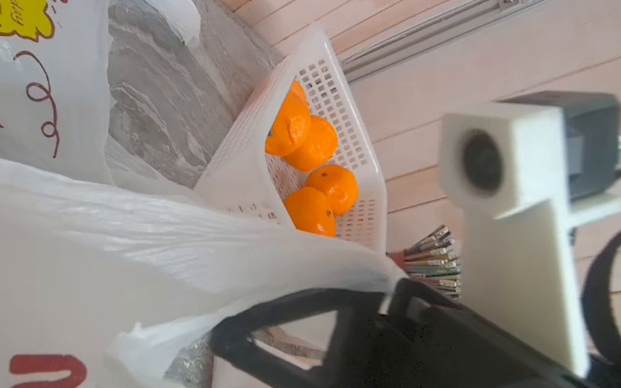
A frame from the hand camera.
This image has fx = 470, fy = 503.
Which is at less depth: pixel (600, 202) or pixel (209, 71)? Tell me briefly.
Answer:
Pixel (600, 202).
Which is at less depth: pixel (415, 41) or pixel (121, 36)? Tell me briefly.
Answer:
Pixel (121, 36).
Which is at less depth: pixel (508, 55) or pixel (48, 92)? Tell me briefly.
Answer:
Pixel (48, 92).
